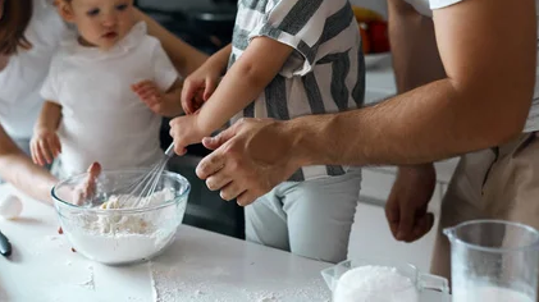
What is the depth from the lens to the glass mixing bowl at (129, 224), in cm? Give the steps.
Edge pixels: (51, 197), (188, 197)
Real size parallel to the image plane ≈ 19.8 cm
Size in the image = 188 − 51 = 137 px
Focal length ≈ 900 px
Distance from the camera = focal length × real size / size in the image = 900 × 19.8 / 137 = 130.1 cm
